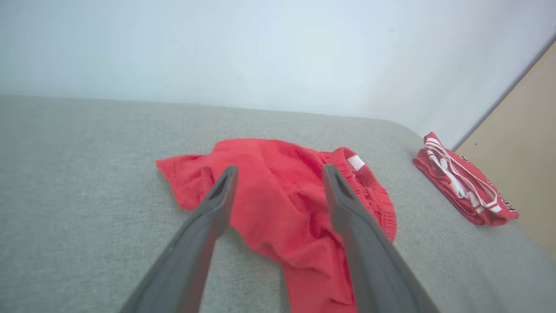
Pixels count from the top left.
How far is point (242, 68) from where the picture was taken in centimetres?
49.8 centimetres.
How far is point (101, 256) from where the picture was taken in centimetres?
14.6 centimetres.
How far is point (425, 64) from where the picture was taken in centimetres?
69.0 centimetres.
